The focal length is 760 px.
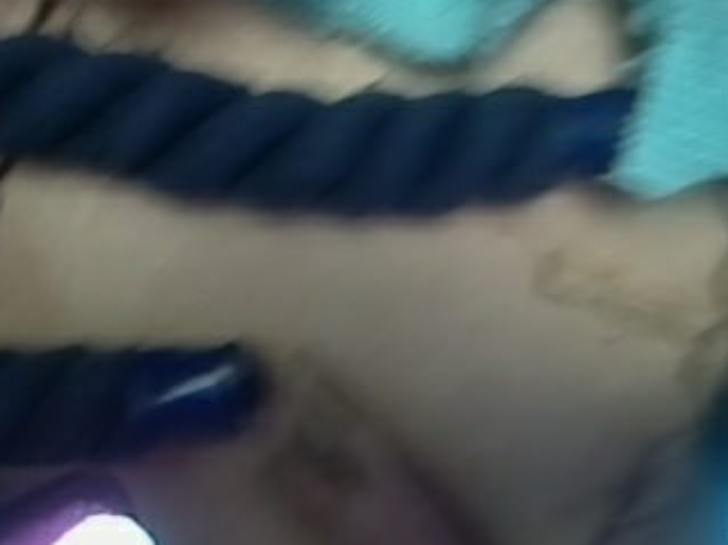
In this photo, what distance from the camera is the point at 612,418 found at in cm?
11.1

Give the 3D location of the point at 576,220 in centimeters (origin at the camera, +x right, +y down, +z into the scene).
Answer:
(3.1, -0.8, 10.8)

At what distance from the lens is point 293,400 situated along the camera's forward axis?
112mm

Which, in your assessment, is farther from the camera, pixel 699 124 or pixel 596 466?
pixel 596 466

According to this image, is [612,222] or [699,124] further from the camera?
[612,222]

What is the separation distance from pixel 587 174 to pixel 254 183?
4.4 centimetres

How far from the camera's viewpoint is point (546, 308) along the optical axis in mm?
110

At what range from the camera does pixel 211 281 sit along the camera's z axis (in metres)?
0.11

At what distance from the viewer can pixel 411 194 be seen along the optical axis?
9.9cm

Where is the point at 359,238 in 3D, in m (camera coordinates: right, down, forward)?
(-0.001, -0.005, 0.110)

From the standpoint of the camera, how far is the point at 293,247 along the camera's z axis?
110 mm

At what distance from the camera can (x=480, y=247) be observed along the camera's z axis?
110 mm

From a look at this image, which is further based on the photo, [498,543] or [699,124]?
[498,543]

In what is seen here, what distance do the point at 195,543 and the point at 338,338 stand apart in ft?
0.13

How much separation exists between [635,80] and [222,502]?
3.32 inches

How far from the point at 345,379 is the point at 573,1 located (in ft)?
0.21

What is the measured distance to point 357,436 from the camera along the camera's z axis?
0.11m

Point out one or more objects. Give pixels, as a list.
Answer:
- dark blue rope (174,126)
